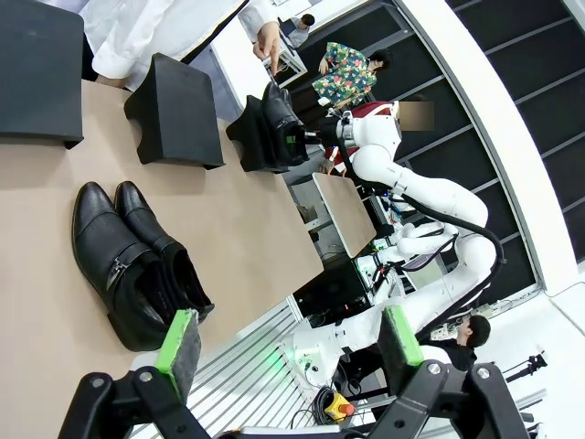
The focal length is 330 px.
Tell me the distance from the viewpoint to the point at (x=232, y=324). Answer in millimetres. 658 millimetres
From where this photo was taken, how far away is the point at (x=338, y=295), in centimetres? 218.6 centimetres
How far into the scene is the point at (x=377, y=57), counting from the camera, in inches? 115.1 inches
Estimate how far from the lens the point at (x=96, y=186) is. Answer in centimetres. 45.7 centimetres
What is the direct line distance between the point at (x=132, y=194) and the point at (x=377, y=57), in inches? 122.2 inches
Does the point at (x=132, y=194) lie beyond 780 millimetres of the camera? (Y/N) N
